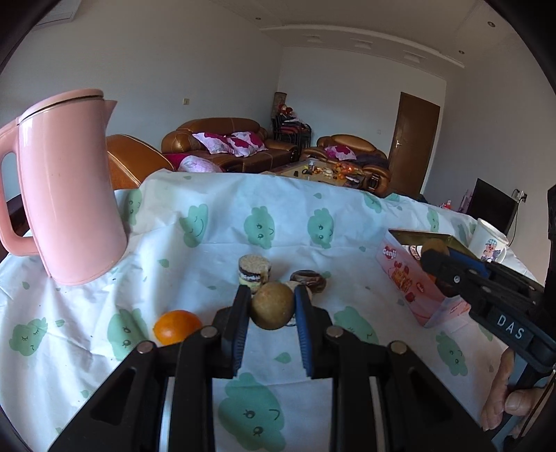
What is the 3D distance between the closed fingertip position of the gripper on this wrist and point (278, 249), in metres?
0.156

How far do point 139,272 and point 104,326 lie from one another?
0.081m

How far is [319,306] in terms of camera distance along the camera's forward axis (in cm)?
20.9

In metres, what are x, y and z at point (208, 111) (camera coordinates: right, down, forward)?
(-0.920, -1.839, 2.603)

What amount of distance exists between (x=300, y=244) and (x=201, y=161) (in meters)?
1.201

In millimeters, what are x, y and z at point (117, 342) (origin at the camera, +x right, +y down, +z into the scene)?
(-123, 84, 121)

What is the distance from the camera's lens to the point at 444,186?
8.968 feet

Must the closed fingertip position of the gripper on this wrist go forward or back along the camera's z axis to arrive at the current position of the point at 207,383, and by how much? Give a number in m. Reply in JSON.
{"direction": "back", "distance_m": 0.076}

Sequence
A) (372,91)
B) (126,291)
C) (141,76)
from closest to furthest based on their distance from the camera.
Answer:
1. (126,291)
2. (141,76)
3. (372,91)

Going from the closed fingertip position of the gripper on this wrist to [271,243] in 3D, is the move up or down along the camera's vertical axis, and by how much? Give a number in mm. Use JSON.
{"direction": "up", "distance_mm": 27}

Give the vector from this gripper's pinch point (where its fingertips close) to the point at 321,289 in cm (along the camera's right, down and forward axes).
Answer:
(5.0, 1.7, 7.7)

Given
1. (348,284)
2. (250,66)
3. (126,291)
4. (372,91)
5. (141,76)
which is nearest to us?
(126,291)

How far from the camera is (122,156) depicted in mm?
840

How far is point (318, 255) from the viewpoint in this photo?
28.3 cm

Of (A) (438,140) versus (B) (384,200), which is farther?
(A) (438,140)

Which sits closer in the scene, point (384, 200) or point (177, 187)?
point (177, 187)

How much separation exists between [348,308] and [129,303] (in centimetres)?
22.3

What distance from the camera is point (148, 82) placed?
1589mm

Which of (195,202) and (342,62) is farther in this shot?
(342,62)

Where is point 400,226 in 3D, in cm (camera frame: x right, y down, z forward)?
(23.6, -2.2, 34.0)

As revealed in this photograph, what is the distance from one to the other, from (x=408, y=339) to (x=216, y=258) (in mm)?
242

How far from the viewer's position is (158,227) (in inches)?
10.18

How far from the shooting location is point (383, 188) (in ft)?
10.009

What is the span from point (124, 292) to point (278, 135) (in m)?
4.251

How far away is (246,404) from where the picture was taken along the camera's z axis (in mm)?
117

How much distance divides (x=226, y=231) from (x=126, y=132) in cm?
232.4

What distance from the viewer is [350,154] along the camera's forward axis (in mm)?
3290
